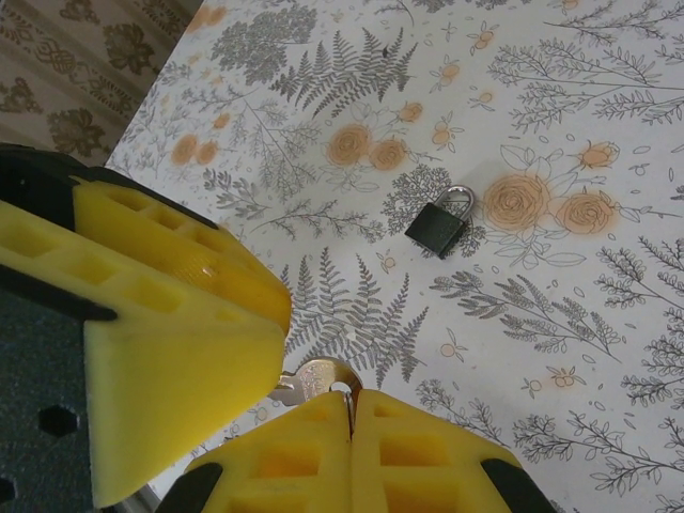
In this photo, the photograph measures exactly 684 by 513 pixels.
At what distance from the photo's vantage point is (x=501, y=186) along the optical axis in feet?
0.906

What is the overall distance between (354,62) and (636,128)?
0.238m

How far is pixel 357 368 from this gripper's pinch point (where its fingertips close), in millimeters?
192

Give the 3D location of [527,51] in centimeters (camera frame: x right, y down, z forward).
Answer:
(13.3, -14.9, 30.1)

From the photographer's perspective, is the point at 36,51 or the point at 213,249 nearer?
the point at 213,249

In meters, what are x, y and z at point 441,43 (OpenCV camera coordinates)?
(0.080, -0.176, 0.342)

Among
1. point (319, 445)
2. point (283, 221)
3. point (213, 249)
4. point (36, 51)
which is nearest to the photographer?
point (319, 445)

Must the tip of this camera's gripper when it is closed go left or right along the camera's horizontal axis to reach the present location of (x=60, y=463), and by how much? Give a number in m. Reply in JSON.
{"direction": "left", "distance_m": 0.046}

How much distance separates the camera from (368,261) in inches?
12.00

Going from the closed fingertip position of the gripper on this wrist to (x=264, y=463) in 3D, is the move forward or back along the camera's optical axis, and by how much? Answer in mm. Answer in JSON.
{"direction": "back", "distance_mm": 24}

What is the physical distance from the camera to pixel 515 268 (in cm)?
25.4

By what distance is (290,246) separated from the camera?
0.344m

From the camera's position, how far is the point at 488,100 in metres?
0.302

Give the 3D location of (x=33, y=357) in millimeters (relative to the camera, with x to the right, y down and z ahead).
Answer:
(-46, 15, 61)

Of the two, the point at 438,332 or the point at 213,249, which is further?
the point at 438,332

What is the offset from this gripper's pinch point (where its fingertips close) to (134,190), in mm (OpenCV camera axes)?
(-62, -55, 27)

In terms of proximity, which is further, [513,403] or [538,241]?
[538,241]

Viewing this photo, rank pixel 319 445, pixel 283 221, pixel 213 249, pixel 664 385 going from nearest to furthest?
pixel 319 445 → pixel 213 249 → pixel 664 385 → pixel 283 221

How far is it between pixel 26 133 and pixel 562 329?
2.124ft

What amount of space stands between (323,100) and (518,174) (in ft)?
0.646

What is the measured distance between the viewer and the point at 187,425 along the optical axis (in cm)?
7.5

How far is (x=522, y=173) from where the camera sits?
0.272 metres

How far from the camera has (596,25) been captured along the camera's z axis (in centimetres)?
28.3

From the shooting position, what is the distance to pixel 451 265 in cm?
27.4

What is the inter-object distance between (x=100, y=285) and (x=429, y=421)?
6.3cm

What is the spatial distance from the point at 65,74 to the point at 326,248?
48.0 centimetres

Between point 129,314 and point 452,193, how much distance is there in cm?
25.5
